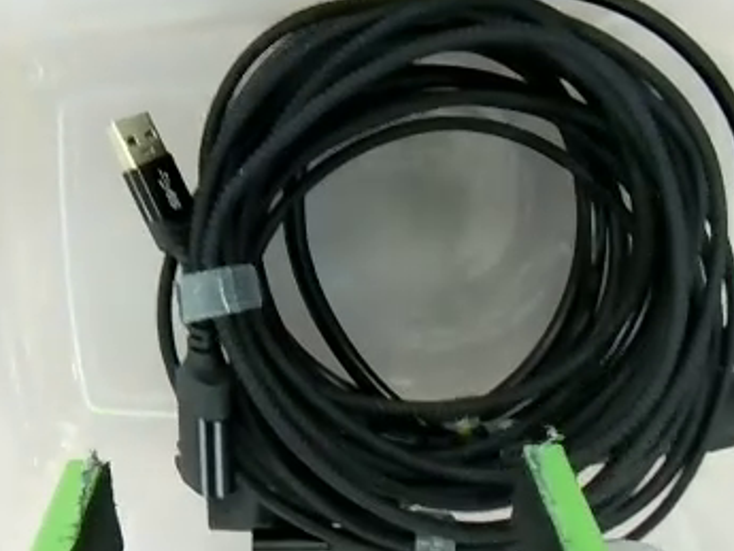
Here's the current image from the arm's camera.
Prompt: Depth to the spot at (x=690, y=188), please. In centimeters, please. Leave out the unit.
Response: 21.0

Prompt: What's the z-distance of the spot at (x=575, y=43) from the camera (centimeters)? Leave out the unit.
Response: 20.2

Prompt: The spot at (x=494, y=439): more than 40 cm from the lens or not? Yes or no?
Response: no

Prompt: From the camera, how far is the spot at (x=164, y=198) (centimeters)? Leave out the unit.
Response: 20.6

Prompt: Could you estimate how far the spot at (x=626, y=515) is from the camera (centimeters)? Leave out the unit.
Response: 20.6

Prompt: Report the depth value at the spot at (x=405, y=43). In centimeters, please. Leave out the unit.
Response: 20.3

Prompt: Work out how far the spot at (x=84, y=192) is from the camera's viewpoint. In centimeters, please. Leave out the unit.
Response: 25.2

